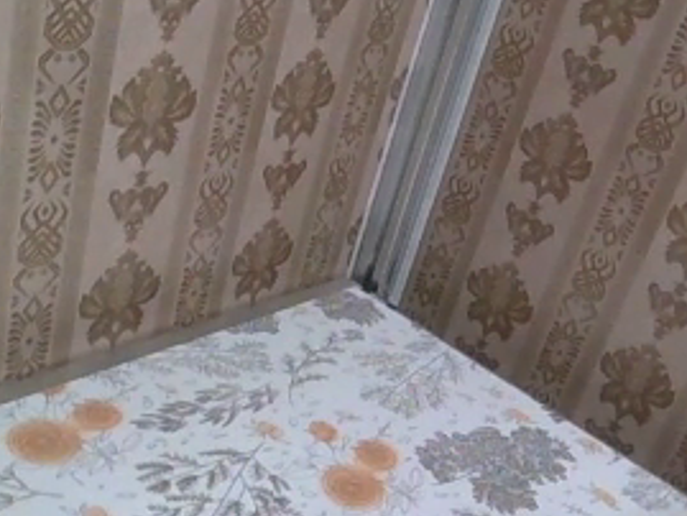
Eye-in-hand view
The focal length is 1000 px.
> For this image, determine the depth of the point at (588,256). Answer in millimeters.
803 mm
> Okay, how far behind the point at (649,320) does the point at (435,284) sit, in millimeters?
127 mm
> What is the distance between the camera and the point at (483,190), in millimeters?
855 mm
> What's the distance from my viewpoint to the point at (185,509), in millimeters?
559 mm
> Range to the point at (151,279), in millimeters?
719 mm
> The point at (149,95) — depth, in millimeters?
637 mm
> Estimate the real-world distance between the point at (149,95) and the point at (588,256). Answer in millimeters.
371 mm
